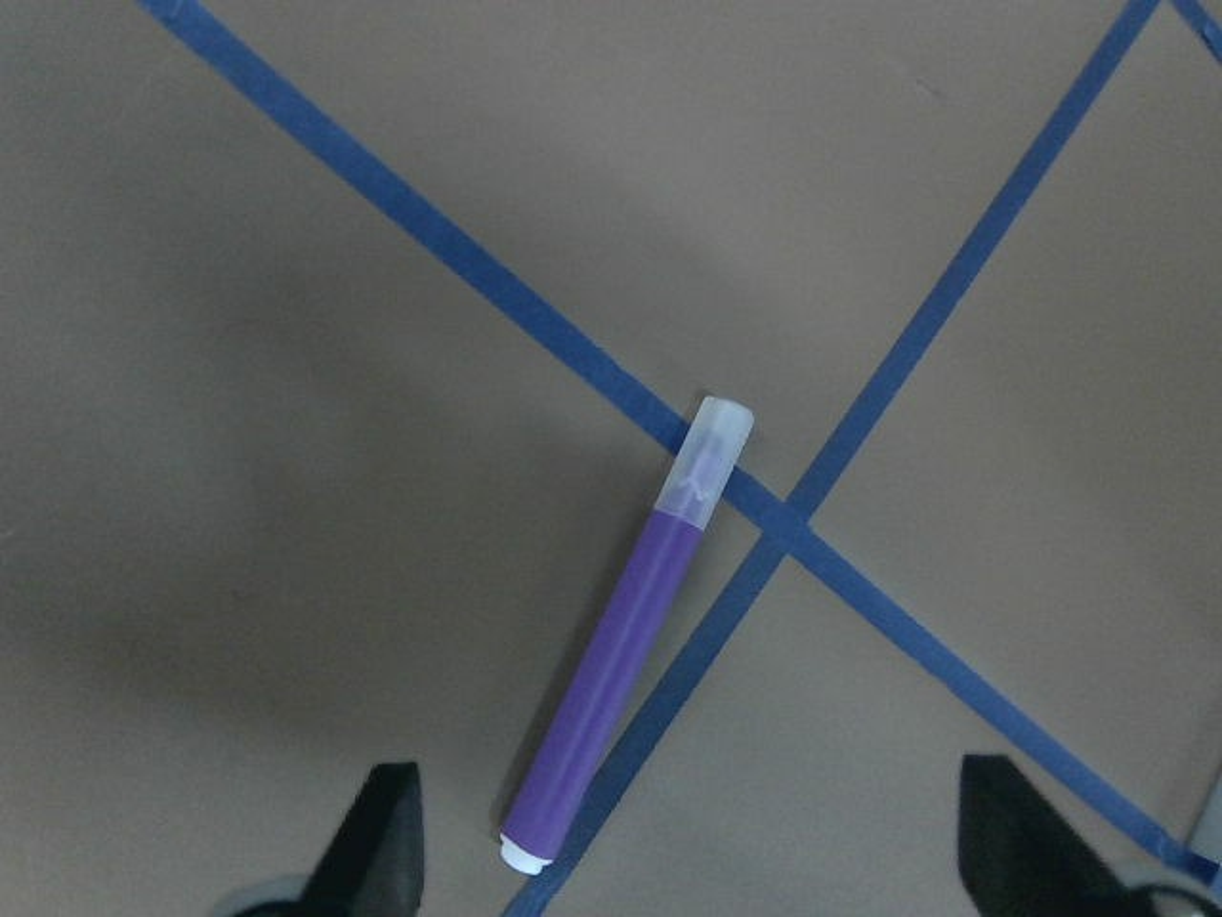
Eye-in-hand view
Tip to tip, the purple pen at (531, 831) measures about fourteen centimetres.
